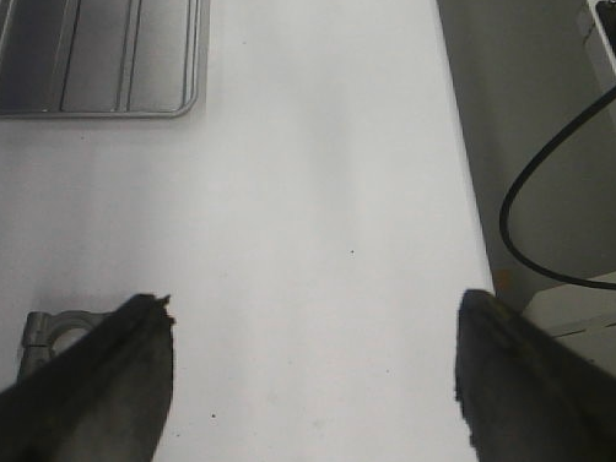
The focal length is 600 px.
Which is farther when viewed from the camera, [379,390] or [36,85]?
[36,85]

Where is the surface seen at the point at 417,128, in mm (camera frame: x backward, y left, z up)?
(-402, -74, 69)

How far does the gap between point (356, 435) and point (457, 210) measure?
0.486 ft

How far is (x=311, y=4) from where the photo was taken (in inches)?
17.43

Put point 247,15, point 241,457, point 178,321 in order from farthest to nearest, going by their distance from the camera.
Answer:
point 247,15
point 178,321
point 241,457

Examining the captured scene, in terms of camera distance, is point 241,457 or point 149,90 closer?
point 241,457

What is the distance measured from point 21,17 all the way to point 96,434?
42.1 cm

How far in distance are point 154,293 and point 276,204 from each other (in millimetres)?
91

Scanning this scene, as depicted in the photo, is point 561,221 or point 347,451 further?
point 561,221

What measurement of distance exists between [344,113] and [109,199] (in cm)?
16.2

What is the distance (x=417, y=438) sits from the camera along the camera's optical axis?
1.070 feet

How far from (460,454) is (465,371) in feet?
0.755

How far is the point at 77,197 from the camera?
37.2 cm

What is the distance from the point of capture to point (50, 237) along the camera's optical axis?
36.1cm

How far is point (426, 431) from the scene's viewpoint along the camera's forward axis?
327 millimetres

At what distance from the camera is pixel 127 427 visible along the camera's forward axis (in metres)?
0.095

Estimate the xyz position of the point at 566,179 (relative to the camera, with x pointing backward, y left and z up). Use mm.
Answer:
(-1177, -504, 101)

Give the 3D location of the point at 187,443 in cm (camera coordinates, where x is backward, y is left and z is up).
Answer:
(-32.1, 6.3, -10.9)

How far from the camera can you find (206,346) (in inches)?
13.41

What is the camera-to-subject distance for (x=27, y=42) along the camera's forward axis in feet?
1.359

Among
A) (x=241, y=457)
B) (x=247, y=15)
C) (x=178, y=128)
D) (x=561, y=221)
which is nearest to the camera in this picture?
(x=241, y=457)

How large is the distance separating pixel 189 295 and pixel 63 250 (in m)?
0.081

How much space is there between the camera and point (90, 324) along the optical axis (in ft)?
1.092
